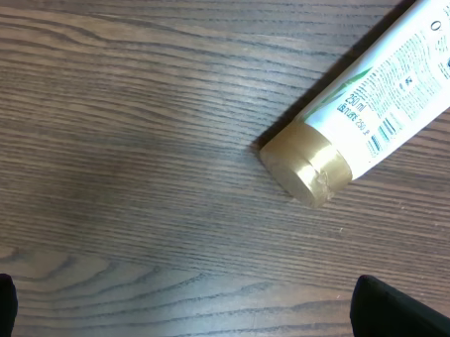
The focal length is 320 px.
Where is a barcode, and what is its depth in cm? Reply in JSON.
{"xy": [390, 128], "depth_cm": 17.2}
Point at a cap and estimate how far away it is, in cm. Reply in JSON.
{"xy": [303, 162], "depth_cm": 17.1}
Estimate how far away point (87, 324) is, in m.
0.241
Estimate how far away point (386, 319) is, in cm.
7.3
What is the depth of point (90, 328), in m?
0.242
